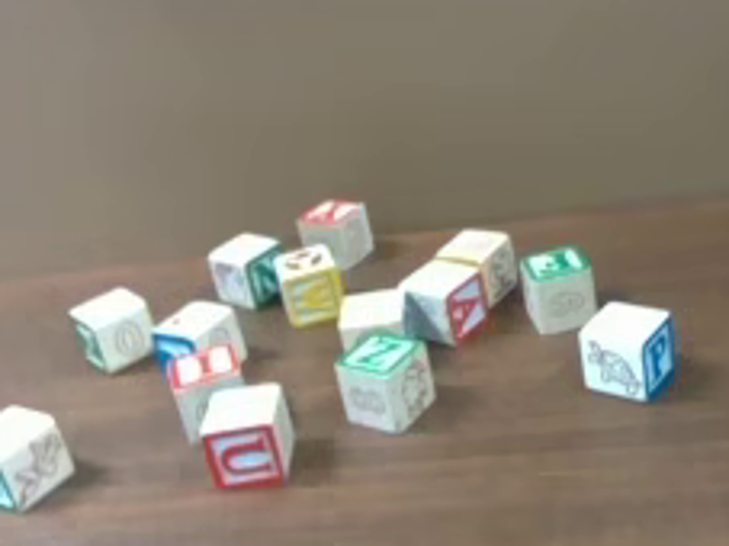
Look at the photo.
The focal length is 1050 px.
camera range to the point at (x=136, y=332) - 564 mm.
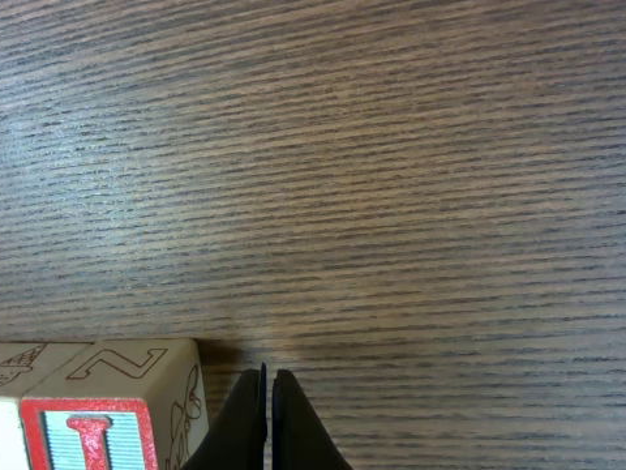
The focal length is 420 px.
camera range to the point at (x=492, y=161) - 99 mm.
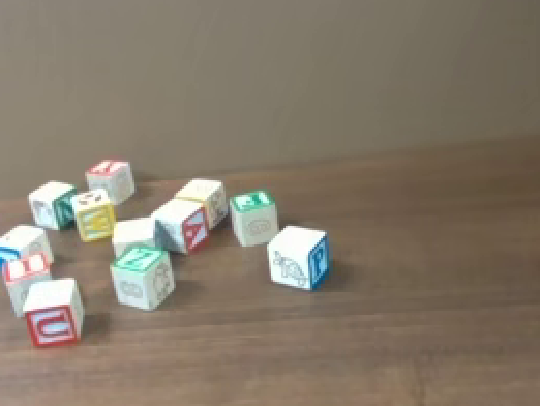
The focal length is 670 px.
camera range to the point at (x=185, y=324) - 432 mm.
